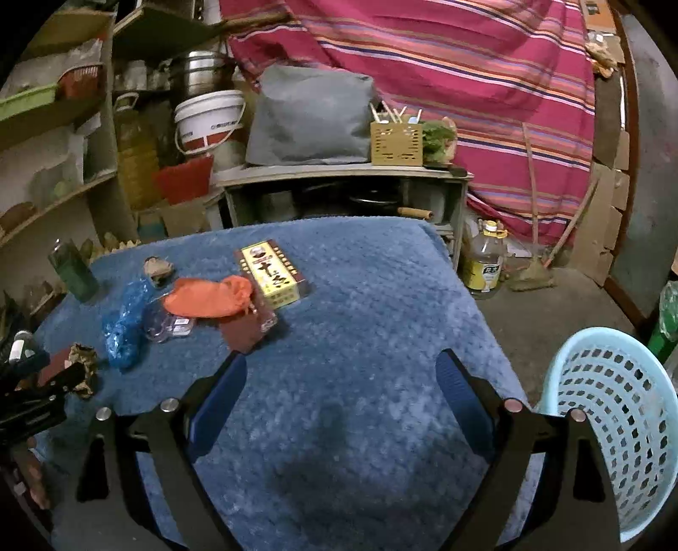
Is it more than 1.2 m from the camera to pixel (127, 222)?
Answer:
No.
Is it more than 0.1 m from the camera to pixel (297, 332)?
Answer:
Yes.
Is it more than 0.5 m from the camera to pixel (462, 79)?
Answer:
Yes.
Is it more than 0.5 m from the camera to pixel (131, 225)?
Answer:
Yes.
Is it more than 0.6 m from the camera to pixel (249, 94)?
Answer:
Yes.
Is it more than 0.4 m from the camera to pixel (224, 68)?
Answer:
Yes.
